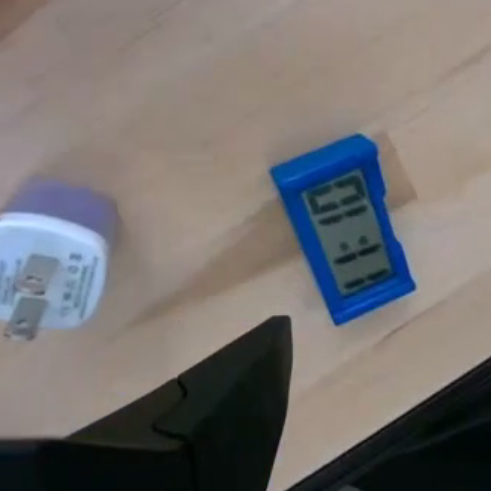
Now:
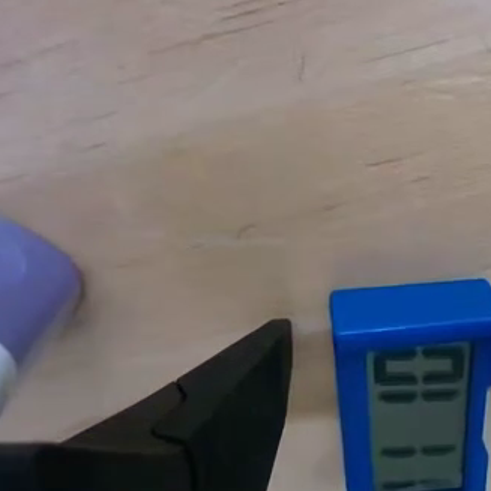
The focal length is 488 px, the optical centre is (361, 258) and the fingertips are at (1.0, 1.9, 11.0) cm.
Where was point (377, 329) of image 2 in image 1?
[302, 174]
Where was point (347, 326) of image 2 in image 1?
[284, 178]
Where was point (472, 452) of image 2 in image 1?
[390, 245]
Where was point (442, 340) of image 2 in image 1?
[342, 172]
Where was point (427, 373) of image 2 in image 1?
[342, 199]
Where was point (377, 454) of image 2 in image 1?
[333, 264]
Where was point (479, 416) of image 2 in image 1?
[385, 216]
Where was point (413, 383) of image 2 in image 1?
[337, 208]
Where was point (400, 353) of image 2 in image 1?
[321, 189]
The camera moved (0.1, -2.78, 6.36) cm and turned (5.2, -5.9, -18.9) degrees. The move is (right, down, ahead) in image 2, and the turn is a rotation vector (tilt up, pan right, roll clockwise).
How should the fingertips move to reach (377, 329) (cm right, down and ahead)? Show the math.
Match in image 1: (302, 174)
Lens distortion: small
Without the rotation = (302, 174) rotated by (-5.2, 5.9, 18.9) degrees = (375, 212)
Parallax in y = 212 - 329 = -117 px
Pixels from centre = 212 - 258 = -46 px
Depth = (focal length * move down - pixels from centre * move ahead) / parallax = (488 * (-2.78) - (-46) * 6.36) / (-117) = (-1356.64 - (-292.56)) / (-117) = -1064.08 / (-117) = 9.1 cm
Right of the camera = (x - centre x) * depth / focal length = (377 - 361) * 9.1 / 488 = 0.3 cm
Down from the camera = (y - centre y) * depth / focal length = (329 - 258) * 9.1 / 488 = 1.3 cm
Offset = (right, down, depth) - fingertips = (0.3, 1.3, 9.1) - (1.0, 1.9, 11.0) = (-0.7, -0.6, -1.9) cm
Would closing now pinch that exact spot? maybe
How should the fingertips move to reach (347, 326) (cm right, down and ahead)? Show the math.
Match in image 1: (284, 178)
Lens distortion: small
Without the rotation = (284, 178) rotated by (-5.2, 5.9, 18.9) degrees = (357, 211)
Parallax in y = 211 - 326 = -115 px
Pixels from centre = 211 - 258 = -47 px
Depth = (focal length * move down - pixels from centre * move ahead) / parallax = (488 * (-2.78) - (-47) * 6.36) / (-115) = (-1356.64 - (-298.92)) / (-115) = -1057.72 / (-115) = 9.2 cm
Right of the camera = (x - centre x) * depth / focal length = (347 - 361) * 9.2 / 488 = -0.3 cm
Down from the camera = (y - centre y) * depth / focal length = (326 - 258) * 9.2 / 488 = 1.3 cm
Offset = (right, down, depth) - fingertips = (-0.3, 1.3, 9.2) - (1.0, 1.9, 11.0) = (-1.3, -0.6, -1.8) cm
Would closing now pinch that exact spot? maybe
